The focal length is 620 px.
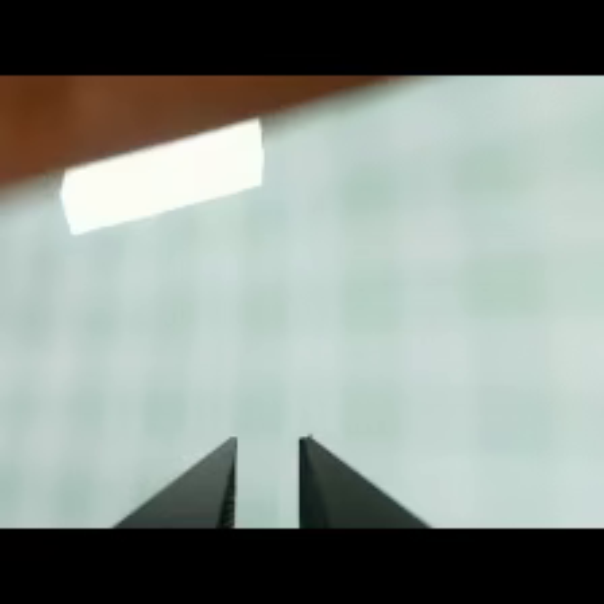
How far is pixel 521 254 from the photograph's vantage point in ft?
1.076

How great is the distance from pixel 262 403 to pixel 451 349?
12.0 centimetres

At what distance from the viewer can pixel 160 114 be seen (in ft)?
1.598

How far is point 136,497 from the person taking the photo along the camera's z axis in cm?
42.0

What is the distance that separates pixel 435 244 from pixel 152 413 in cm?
21.8

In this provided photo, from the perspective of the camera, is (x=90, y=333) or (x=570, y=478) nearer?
(x=570, y=478)

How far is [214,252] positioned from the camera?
1.433 feet

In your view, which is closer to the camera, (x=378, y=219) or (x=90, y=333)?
(x=378, y=219)

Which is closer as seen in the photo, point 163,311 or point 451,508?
point 451,508

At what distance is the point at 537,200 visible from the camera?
0.331m

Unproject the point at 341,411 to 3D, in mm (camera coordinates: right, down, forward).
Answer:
(46, 44, 360)

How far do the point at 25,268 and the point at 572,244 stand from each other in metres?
0.420

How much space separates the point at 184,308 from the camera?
436 mm

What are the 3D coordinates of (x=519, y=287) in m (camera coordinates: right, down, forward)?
(0.135, -0.026, 0.324)

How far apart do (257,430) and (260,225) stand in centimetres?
14.0

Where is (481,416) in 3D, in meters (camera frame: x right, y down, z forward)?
(0.113, 0.042, 0.319)

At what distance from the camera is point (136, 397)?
439 mm

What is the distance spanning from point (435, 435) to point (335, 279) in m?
0.113

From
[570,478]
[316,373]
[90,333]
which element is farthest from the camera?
[90,333]

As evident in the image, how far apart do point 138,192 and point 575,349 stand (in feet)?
1.096

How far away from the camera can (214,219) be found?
0.445 meters

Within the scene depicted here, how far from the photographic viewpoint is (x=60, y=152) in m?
0.533

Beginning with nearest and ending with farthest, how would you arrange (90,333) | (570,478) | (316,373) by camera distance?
1. (570,478)
2. (316,373)
3. (90,333)
